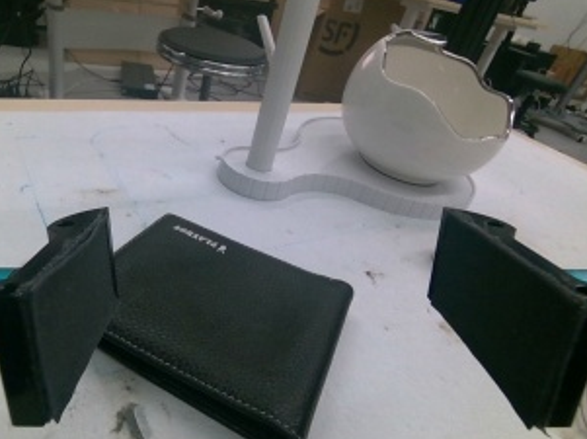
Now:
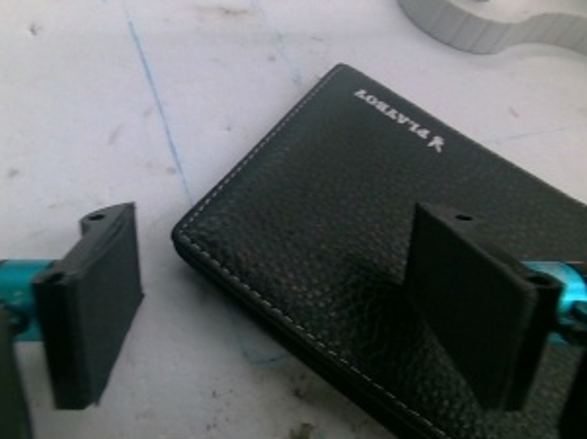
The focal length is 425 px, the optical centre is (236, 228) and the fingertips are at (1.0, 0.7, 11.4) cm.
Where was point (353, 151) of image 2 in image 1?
[168, 257]
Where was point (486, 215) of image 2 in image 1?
[249, 282]
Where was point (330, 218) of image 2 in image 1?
[157, 291]
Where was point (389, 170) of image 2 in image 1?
[192, 265]
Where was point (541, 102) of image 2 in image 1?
[308, 224]
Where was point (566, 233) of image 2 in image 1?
[295, 286]
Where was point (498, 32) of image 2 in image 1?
[275, 187]
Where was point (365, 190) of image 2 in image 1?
[173, 276]
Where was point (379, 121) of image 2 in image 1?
[187, 241]
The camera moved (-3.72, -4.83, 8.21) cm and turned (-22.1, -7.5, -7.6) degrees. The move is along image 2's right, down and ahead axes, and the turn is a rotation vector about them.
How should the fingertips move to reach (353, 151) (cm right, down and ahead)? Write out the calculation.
Match in image 1: (168, 257)
Lens distortion: small
Corrected for the turn = (168, 257) rotated by (22.1, 7.5, 7.6) degrees = (231, 83)
Parallax in x = 231 − 353 = -122 px
Pixels from centre = 231 − 236 = -5 px
Depth = (focal length × move right − pixels from centre × move ahead) ÷ parallax = (425 × (-3.72) − (-5) × 8.21) ÷ (-122) = (-1581 − (-41.05)) ÷ (-122) = -1539.95 ÷ (-122) = 12.6 cm
Right of the camera = (x − centre x) × depth ÷ focal length = (353 − 236) × 12.6 ÷ 425 = 3.5 cm
Down from the camera = (y − centre y) × depth ÷ focal length = (151 − 228) × 12.6 ÷ 425 = -2.3 cm
From the fingertips = (right, down, depth) − fingertips = (3.5, -2.3, 12.6) − (1.0, 0.7, 11.4) = (2.5, -3.0, 1.2) cm
If I closed now, would that point be between the fingertips? no
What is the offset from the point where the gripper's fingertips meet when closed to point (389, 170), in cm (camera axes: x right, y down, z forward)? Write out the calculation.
Match in image 1: (192, 265)
Lens distortion: small
Corrected for the turn = (192, 265) rotated by (22.1, 7.5, 7.6) degrees = (254, 95)
Parallax in x = 254 − 389 = -135 px
Pixels from centre = 254 − 236 = 18 px
Depth = (focal length × move right − pixels from centre × move ahead) ÷ parallax = (425 × (-3.72) − 18 × 8.21) ÷ (-135) = (-1581 − 147.78) ÷ (-135) = -1728.78 ÷ (-135) = 12.8 cm
Right of the camera = (x − centre x) × depth ÷ focal length = (389 − 236) × 12.8 ÷ 425 = 4.6 cm
Down from the camera = (y − centre y) × depth ÷ focal length = (170 − 228) × 12.8 ÷ 425 = -1.7 cm
From the fingertips = (right, down, depth) − fingertips = (4.6, -1.7, 12.8) − (1.0, 0.7, 11.4) = (3.6, -2.4, 1.4) cm
If I closed now, would that point be between the fingertips? no
